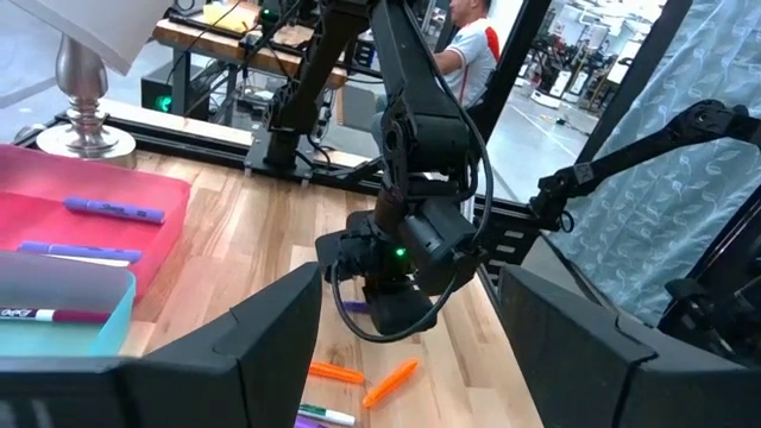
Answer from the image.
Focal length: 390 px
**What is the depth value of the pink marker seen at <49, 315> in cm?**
37.1 centimeters

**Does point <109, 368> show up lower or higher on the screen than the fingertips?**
Lower

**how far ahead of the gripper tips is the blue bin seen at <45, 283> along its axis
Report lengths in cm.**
22.7 centimeters

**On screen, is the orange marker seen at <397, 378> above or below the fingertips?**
Below

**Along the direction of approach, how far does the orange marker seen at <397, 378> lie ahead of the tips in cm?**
24.6 centimeters

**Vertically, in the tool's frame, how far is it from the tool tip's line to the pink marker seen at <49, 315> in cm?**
16.1 centimeters down

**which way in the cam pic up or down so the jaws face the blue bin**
Down

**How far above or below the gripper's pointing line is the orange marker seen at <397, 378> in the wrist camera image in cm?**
26.1 centimeters down

